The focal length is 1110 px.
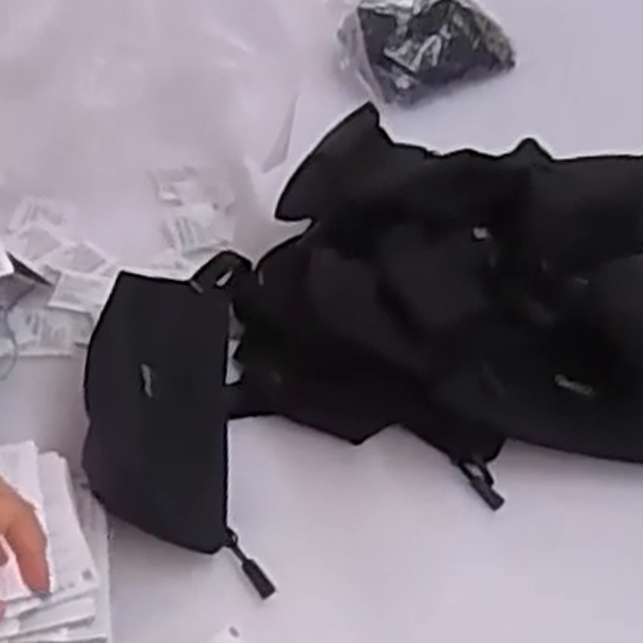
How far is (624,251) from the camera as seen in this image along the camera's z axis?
0.708 meters

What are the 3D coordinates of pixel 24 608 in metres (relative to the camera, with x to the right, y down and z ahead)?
(-0.154, 0.149, 0.570)

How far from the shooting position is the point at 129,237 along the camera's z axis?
82.6 centimetres

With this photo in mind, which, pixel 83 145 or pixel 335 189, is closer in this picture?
pixel 335 189

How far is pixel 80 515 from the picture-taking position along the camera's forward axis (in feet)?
2.009

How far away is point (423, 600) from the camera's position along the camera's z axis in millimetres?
619

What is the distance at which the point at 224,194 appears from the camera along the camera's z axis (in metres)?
0.835

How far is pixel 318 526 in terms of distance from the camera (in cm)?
64.4

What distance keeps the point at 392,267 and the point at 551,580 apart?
0.203m

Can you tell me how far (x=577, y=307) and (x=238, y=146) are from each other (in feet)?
0.954

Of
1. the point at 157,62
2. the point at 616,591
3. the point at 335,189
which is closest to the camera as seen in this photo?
the point at 616,591

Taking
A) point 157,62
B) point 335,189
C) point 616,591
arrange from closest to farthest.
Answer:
point 616,591 → point 335,189 → point 157,62

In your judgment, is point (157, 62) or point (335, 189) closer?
point (335, 189)

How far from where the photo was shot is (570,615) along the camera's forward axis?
24.43 inches

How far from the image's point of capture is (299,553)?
24.80 inches

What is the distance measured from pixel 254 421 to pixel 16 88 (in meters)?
0.288

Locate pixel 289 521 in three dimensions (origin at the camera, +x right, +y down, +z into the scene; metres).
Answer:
(-0.019, 0.117, 0.646)

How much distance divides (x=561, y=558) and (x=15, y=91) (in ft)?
1.563

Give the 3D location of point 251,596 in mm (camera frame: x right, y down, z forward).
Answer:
(-39, 152, 610)

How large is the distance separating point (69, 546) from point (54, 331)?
0.189 m

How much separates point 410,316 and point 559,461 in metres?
0.136

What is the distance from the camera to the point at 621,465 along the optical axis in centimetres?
68.7

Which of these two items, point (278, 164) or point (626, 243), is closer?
point (626, 243)
